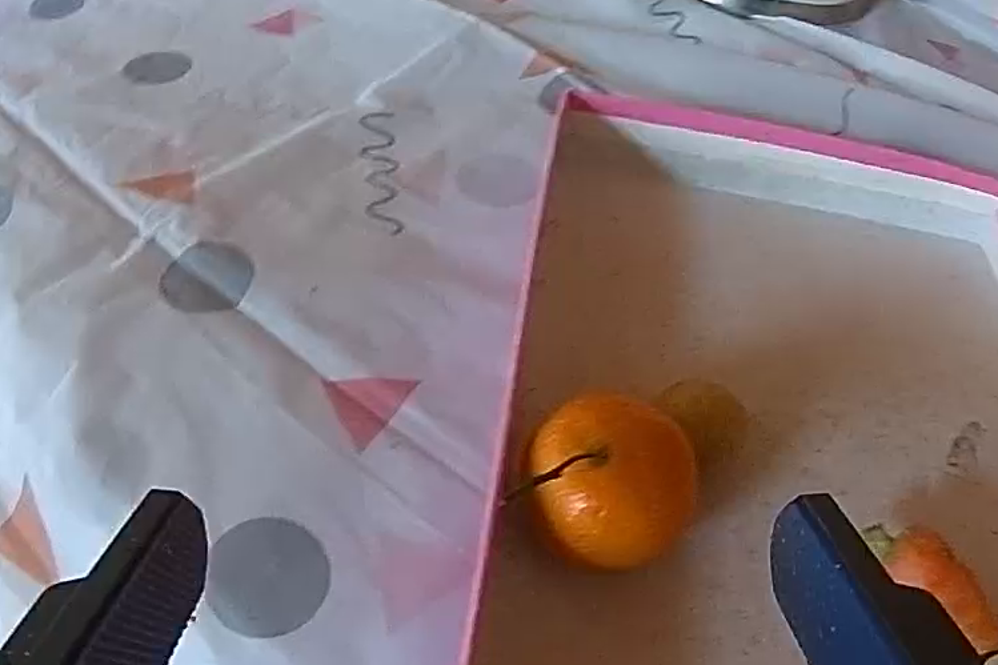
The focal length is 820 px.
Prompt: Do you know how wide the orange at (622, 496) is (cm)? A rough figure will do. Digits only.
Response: 4

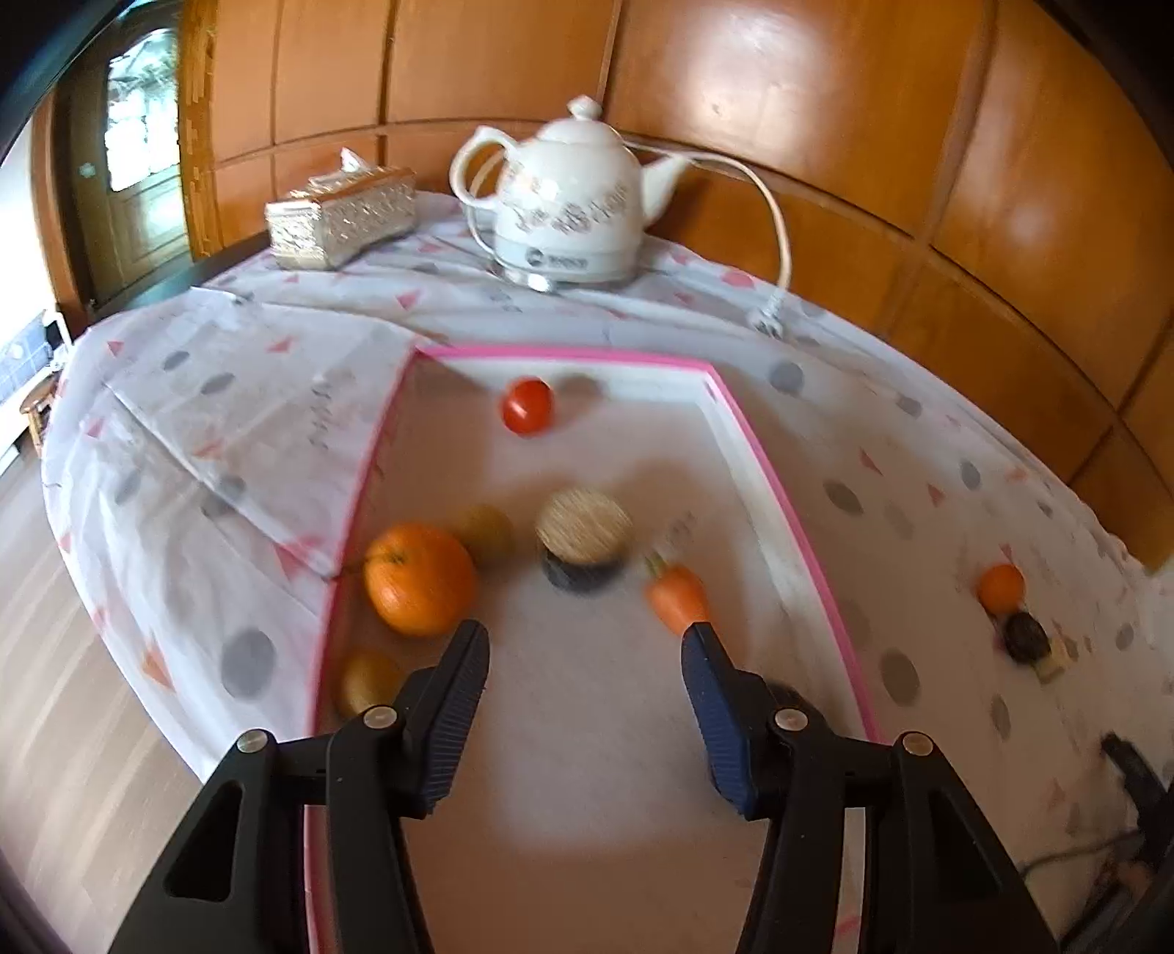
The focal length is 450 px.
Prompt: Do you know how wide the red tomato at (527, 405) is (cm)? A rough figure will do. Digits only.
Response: 3

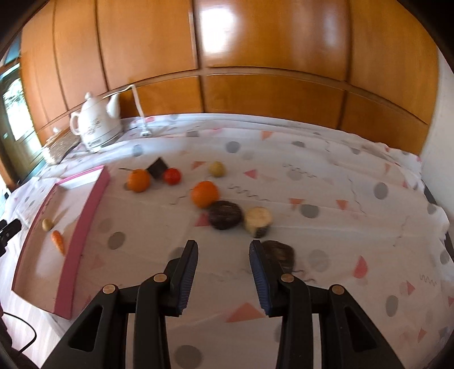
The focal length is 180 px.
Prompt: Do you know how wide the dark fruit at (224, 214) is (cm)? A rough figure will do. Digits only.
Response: 4

